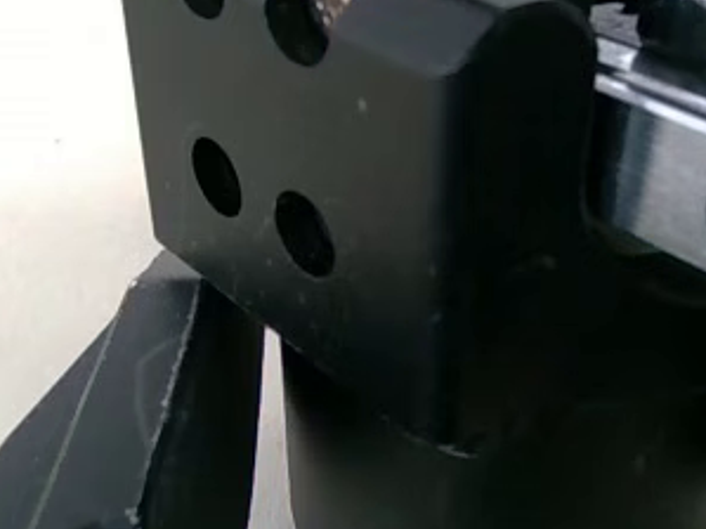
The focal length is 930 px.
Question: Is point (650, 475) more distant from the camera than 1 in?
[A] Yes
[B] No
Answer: A

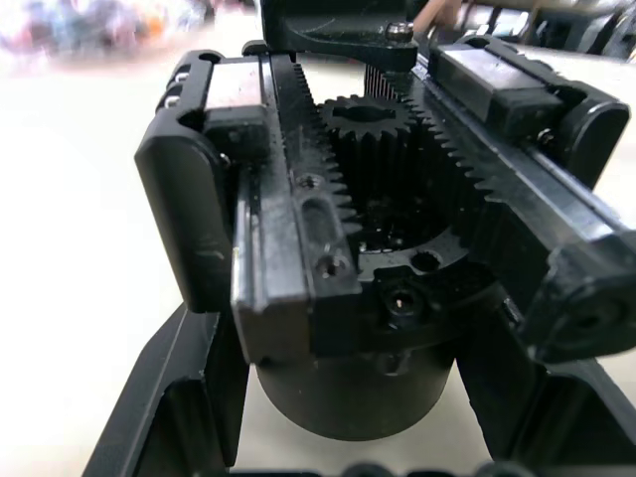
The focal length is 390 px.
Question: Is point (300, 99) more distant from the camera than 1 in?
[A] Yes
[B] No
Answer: A

